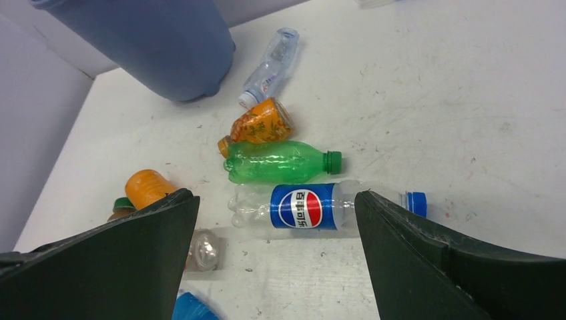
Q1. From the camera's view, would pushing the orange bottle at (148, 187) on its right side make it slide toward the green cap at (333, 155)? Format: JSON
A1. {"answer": "no"}

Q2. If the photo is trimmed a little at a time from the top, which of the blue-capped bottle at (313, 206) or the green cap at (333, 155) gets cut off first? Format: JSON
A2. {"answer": "the green cap"}

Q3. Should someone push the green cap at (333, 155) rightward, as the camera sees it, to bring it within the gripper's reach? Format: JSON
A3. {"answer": "no"}

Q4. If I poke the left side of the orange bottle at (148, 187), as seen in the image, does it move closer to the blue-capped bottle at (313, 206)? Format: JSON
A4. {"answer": "yes"}

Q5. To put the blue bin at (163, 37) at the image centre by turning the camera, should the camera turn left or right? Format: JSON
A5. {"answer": "left"}

